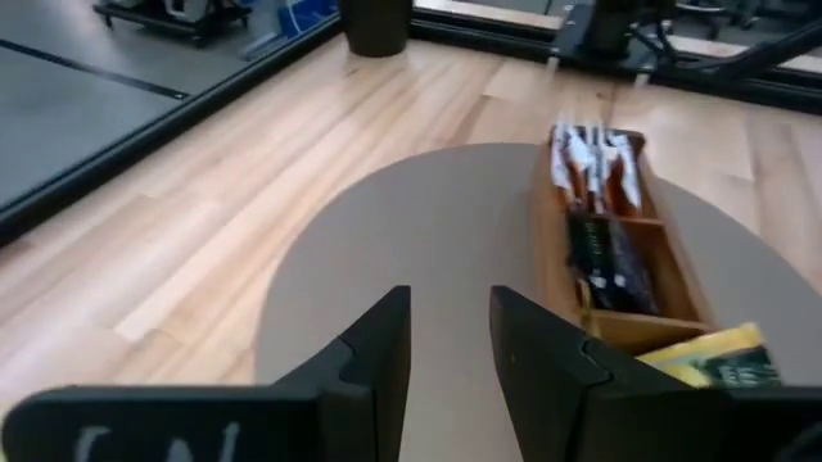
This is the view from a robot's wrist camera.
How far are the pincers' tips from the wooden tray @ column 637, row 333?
15.3 centimetres
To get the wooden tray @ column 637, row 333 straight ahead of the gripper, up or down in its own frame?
down
